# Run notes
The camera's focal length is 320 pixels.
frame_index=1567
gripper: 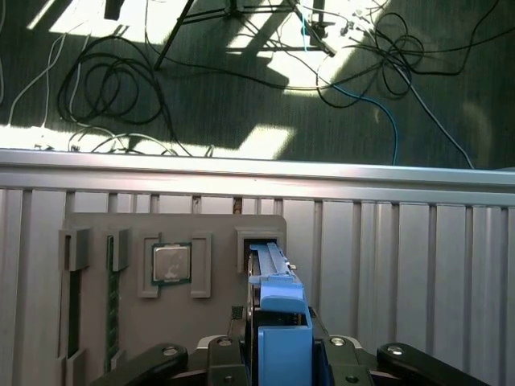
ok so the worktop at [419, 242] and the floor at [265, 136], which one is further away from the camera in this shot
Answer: floor
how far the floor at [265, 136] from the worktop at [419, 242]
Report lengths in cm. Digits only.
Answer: 89.3
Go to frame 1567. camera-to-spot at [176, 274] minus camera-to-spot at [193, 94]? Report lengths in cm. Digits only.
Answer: -86.4
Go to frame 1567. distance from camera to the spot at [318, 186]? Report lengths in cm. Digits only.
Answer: 31.9
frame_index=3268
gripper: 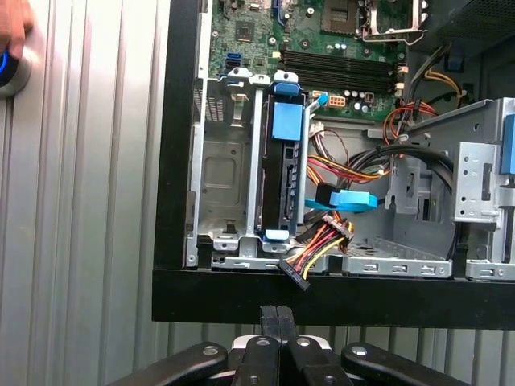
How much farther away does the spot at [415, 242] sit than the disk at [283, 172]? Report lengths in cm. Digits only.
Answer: 11.0
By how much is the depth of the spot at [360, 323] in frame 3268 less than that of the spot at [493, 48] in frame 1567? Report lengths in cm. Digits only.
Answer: 98.9
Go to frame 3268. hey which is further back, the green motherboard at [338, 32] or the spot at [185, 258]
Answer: green motherboard at [338, 32]
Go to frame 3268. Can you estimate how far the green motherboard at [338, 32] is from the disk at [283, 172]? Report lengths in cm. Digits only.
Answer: 23.8
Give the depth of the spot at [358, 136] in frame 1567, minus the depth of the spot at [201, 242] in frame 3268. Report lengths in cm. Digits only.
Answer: 97.1
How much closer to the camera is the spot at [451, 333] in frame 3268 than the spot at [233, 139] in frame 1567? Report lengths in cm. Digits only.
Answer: 74.4
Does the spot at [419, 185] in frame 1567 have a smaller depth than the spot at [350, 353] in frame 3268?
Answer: No
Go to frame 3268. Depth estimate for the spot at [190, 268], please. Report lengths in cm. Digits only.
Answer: 21.5
